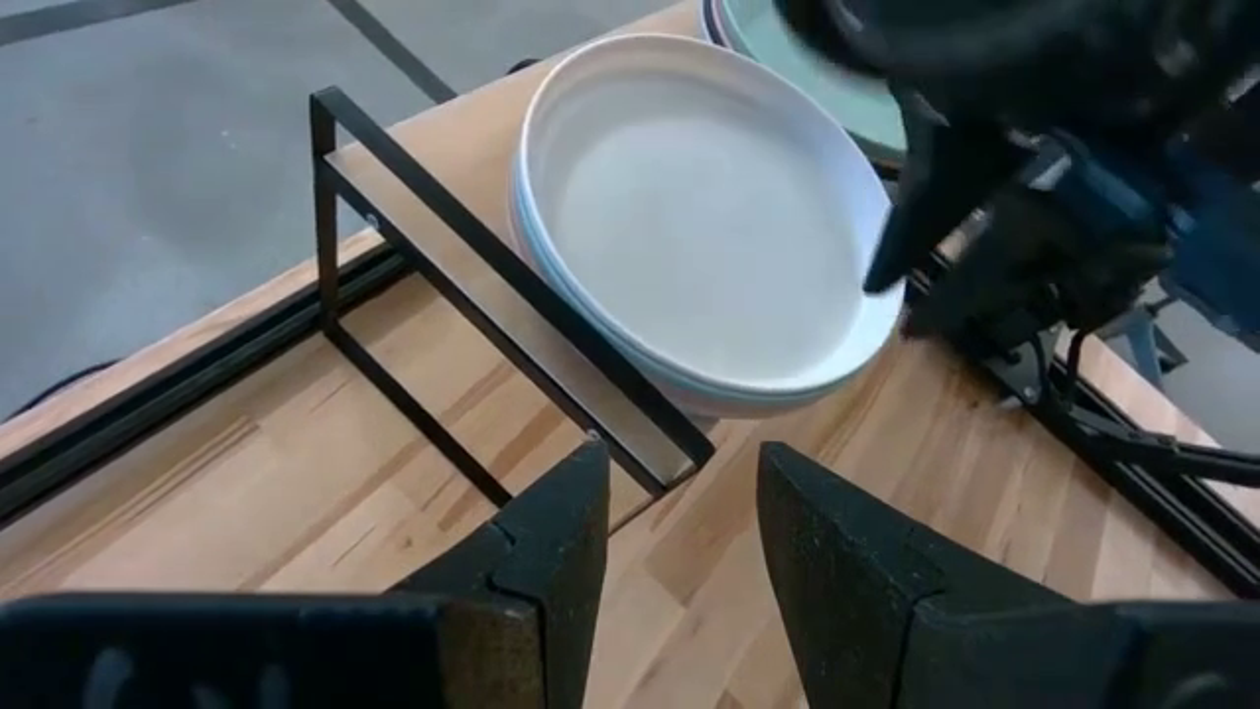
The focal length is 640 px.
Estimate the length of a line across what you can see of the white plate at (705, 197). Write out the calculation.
Physical span ≈ 17.6 cm
Edges: (538, 93), (885, 336)
Span in pixels = √((885 − 538)² + (336 − 93)²) = 424 px
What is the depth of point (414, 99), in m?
1.666
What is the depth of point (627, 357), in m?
0.234
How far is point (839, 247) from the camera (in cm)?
30.8
